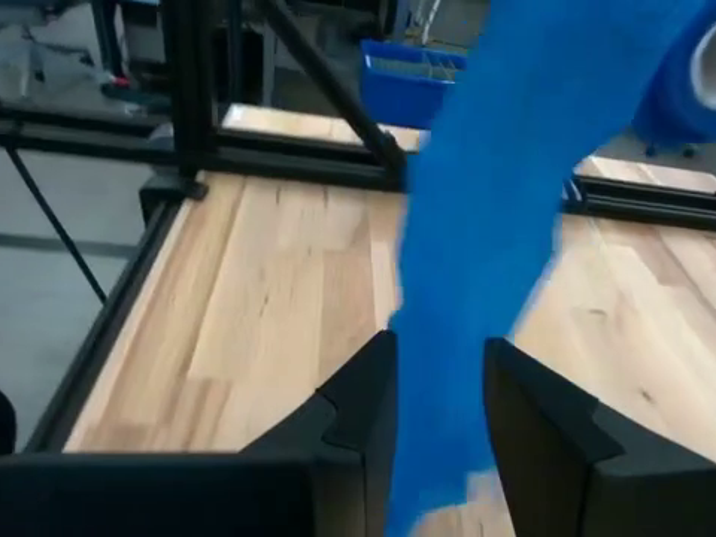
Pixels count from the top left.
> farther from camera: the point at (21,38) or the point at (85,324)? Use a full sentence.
As for the point at (21,38) and the point at (85,324), the farther away is the point at (21,38).
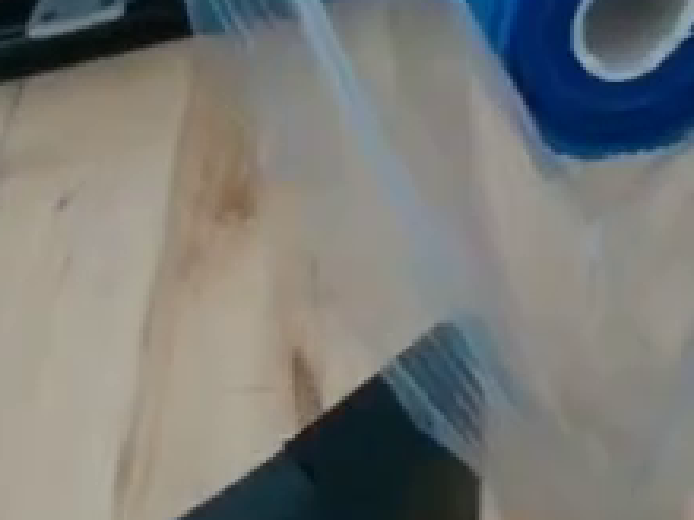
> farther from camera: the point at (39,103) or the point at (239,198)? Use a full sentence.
As for the point at (39,103) and the point at (239,198), the farther away is the point at (39,103).
